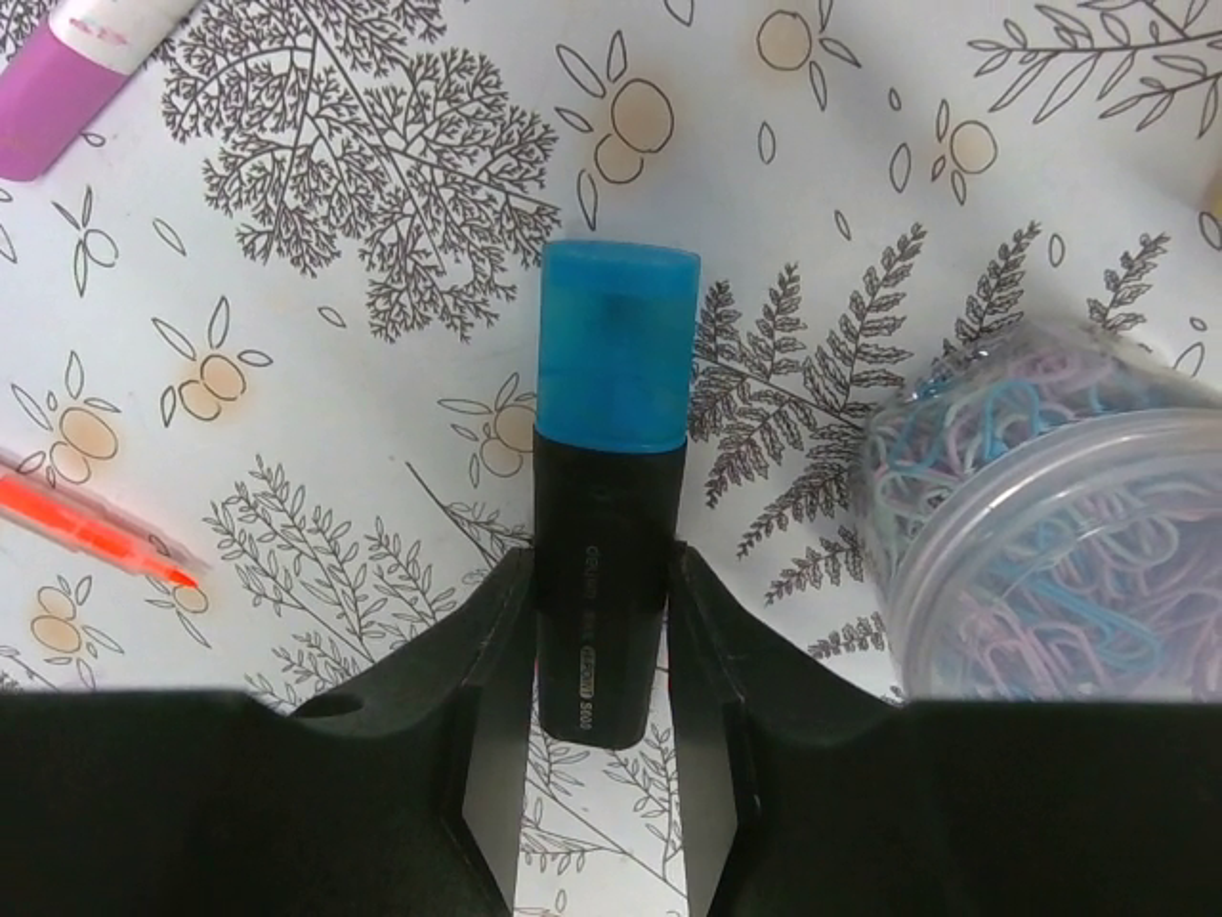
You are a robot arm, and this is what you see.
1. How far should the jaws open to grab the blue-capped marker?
1.0 inches
